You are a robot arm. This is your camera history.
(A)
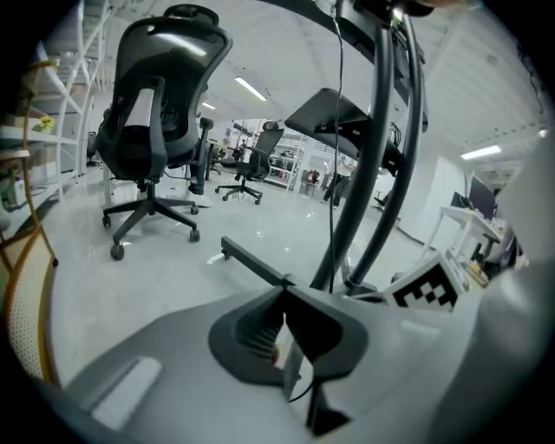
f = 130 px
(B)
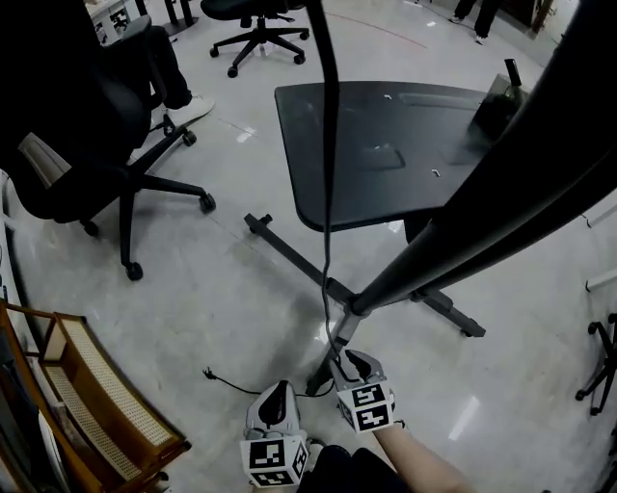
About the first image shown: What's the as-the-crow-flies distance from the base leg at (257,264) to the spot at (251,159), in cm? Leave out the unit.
132.5
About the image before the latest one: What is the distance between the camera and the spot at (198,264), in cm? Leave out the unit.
50.4
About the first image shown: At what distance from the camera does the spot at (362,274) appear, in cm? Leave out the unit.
39.9
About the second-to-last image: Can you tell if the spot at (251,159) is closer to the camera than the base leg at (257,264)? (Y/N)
N
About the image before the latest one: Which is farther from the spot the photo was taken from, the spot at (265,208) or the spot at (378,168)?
spot at (265,208)
